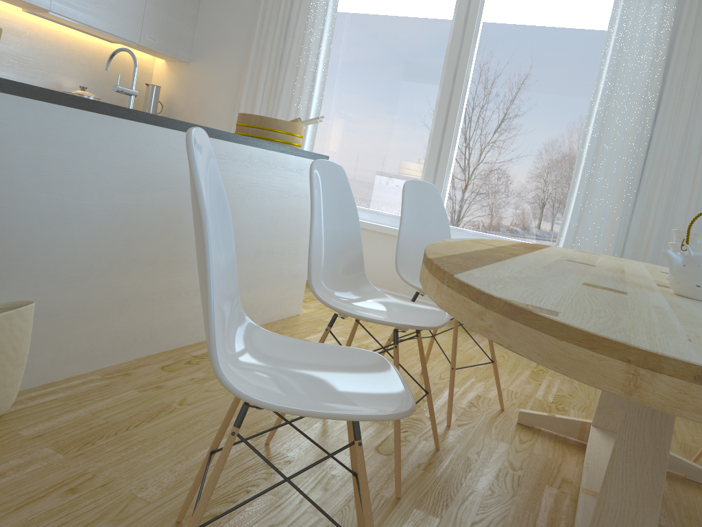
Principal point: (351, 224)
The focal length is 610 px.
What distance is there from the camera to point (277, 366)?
1257 mm

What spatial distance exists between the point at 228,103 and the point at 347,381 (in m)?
4.17

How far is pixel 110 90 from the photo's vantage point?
5.01 meters

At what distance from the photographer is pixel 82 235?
6.65 ft

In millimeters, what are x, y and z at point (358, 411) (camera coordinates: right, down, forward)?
(14, 320, 1044)

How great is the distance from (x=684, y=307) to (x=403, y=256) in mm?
1417

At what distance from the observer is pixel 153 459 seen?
5.48ft

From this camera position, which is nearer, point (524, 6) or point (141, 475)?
point (141, 475)

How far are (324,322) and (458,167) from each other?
1.58 meters

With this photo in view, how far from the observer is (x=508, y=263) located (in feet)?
4.86

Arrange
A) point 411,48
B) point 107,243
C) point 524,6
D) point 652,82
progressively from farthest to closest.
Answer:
1. point 411,48
2. point 524,6
3. point 652,82
4. point 107,243

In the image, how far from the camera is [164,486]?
1.55m

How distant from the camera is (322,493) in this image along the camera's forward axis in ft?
5.45

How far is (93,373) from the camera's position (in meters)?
2.17

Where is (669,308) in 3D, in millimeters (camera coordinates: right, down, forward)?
(620, 162, 1181)

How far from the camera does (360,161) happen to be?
4673 millimetres

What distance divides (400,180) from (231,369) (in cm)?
351

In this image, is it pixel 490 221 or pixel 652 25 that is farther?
pixel 490 221

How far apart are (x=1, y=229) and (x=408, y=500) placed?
1401 millimetres

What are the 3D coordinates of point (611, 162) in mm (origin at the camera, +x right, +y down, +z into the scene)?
(1615, -386, 3767)

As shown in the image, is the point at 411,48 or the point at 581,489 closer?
the point at 581,489

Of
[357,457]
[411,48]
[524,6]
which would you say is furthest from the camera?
[411,48]

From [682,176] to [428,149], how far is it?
165 centimetres
